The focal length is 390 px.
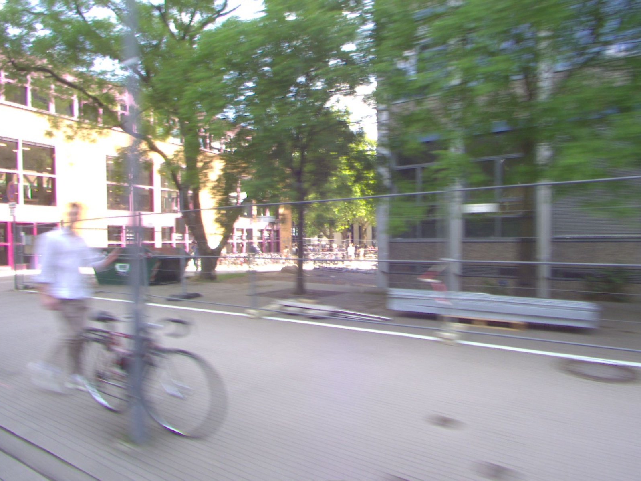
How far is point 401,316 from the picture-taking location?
22.9ft

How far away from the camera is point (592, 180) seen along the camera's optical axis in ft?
16.2

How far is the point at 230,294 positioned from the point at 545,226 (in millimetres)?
9193

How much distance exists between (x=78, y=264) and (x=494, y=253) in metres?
11.9

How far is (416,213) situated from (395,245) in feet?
26.6

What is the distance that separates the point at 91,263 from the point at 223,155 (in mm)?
4662

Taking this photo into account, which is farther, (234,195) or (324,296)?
(324,296)

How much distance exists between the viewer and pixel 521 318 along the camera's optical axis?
570 centimetres

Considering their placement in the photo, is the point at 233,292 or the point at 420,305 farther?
the point at 233,292

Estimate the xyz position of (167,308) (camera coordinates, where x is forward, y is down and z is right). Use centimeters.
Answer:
(841, 137, -323)

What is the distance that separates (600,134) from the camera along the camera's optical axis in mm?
5387

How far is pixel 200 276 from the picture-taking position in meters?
17.3

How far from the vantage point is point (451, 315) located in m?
6.26

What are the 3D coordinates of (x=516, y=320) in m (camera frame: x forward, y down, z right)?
(5.75, 1.16, 2.92)

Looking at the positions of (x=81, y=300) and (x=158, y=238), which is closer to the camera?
(x=81, y=300)

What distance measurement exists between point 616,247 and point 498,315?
25.1 ft

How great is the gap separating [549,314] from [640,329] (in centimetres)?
165

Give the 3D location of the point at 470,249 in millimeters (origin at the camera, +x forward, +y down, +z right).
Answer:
(13148, 312, 5076)

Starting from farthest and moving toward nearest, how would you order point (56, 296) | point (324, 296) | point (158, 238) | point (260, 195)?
point (158, 238) > point (324, 296) > point (260, 195) > point (56, 296)

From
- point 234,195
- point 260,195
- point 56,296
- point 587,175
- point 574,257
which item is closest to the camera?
point 56,296

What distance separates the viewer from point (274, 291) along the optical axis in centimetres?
1101

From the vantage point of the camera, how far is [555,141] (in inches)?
210

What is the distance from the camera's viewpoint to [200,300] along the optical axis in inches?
361
